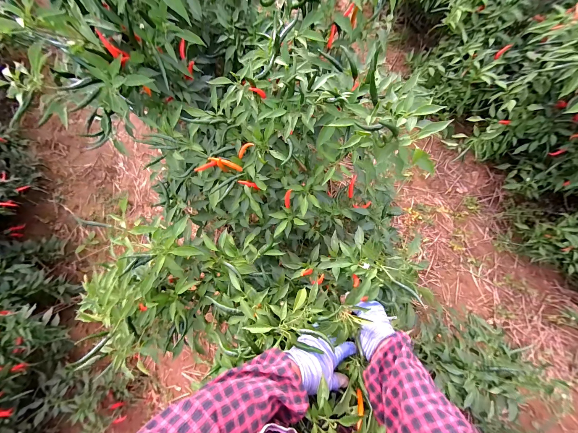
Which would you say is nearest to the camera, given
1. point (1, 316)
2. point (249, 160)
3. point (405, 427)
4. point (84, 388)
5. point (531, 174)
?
point (405, 427)

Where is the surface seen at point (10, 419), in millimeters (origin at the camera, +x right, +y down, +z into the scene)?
(-957, 697, 844)

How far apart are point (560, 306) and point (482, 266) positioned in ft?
1.089

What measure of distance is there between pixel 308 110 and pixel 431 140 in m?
1.180

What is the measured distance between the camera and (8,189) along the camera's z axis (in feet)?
3.381

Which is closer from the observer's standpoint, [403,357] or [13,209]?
[403,357]

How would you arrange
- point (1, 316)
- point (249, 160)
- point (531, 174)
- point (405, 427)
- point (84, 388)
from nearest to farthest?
point (405, 427) → point (249, 160) → point (1, 316) → point (84, 388) → point (531, 174)

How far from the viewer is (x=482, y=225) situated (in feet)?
4.057

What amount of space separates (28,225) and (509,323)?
2277 mm

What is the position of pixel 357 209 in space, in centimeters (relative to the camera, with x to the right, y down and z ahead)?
(18.0, -1.7, 65.0)

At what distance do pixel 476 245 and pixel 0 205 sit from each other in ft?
6.872

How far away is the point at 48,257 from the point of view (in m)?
1.158

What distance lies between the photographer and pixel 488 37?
968 mm

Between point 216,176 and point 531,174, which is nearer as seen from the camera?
point 216,176

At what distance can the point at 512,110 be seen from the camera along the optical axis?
0.917 meters

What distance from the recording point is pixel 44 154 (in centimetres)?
129.5

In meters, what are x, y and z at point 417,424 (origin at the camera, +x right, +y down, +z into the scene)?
(0.158, 0.257, 0.303)

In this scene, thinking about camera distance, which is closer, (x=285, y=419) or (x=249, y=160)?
(x=285, y=419)

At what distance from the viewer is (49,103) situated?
1.755 feet

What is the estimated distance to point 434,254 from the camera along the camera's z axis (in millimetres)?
1175

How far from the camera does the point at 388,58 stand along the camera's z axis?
151.5 cm

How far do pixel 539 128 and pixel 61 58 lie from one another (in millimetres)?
1473

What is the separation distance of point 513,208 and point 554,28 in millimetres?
725
